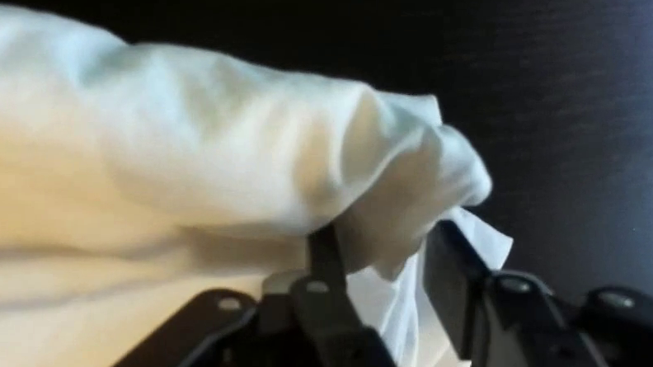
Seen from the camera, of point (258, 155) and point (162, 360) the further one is point (258, 155).
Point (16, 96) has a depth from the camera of 12.4 cm.
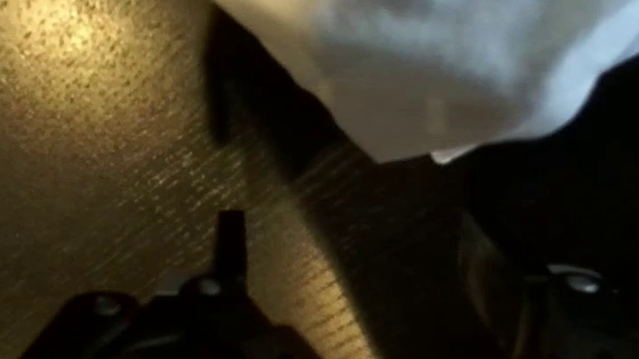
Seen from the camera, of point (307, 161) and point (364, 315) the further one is point (364, 315).
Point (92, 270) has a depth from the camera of 19.8 cm.
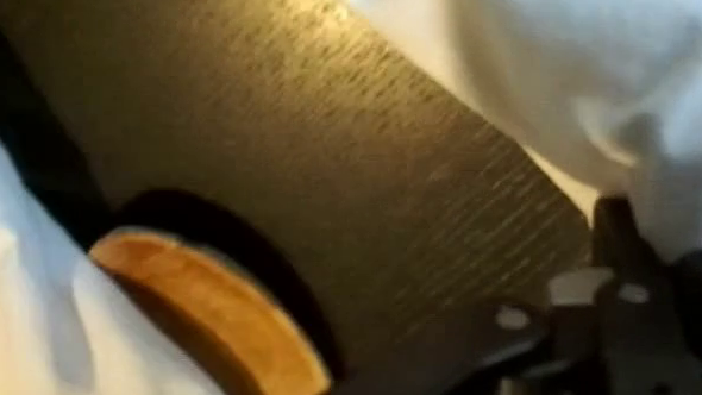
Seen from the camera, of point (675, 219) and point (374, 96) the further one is point (374, 96).
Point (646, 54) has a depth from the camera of 13.2 cm.
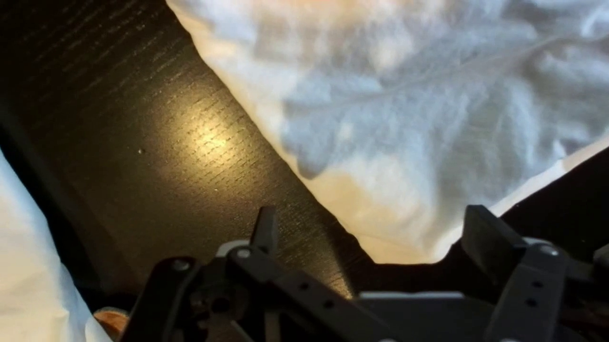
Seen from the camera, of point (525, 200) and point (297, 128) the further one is point (525, 200).
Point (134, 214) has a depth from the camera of 23.7 cm.
